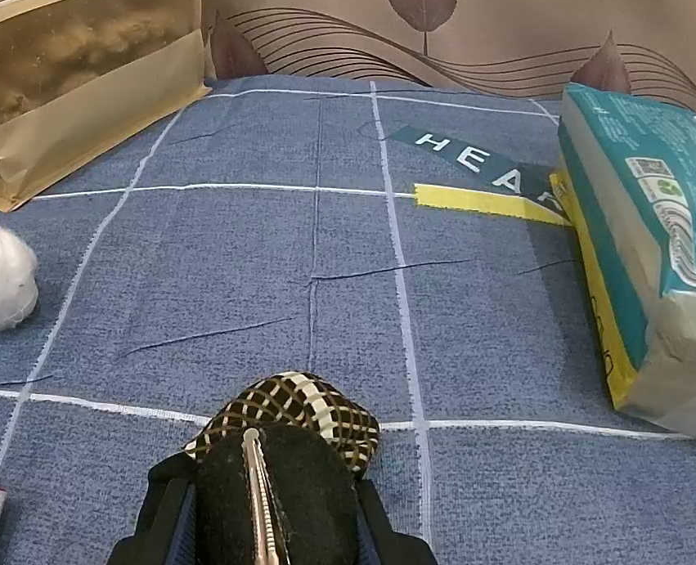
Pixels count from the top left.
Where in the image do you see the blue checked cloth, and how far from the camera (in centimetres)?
column 353, row 222, 21.0 cm
